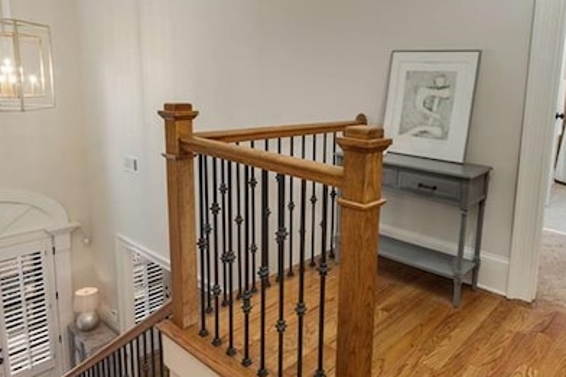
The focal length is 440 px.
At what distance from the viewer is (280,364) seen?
184cm

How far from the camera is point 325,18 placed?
9.83 ft

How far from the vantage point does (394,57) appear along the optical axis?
8.63 ft

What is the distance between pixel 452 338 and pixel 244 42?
274cm

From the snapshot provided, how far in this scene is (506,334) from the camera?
2117 mm

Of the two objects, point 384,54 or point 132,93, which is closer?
point 384,54

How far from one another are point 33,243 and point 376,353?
515 centimetres

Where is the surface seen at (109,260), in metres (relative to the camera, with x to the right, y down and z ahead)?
(-2.22, 0.90, 6.15)

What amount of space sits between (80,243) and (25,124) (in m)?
1.70

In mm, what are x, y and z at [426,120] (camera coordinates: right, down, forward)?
(875, -413, 2538)

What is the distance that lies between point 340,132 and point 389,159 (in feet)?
1.42

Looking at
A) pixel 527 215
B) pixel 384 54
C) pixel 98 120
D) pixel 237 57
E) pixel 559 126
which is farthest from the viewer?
pixel 98 120

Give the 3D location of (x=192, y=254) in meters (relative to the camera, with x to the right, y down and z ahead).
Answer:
(-0.42, 0.31, 2.22)

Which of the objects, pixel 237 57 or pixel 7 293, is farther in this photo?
pixel 7 293

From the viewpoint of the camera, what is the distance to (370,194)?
1.36m

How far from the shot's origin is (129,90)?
505 cm

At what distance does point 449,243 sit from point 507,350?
2.44ft

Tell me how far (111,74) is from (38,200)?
1834 mm

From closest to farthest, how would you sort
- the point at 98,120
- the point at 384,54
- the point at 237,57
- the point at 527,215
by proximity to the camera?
the point at 527,215
the point at 384,54
the point at 237,57
the point at 98,120

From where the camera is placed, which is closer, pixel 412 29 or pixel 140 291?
pixel 412 29

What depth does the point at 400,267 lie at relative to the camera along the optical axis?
2.86 metres

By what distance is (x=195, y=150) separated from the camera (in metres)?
2.04

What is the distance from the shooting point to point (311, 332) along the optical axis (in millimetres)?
2255
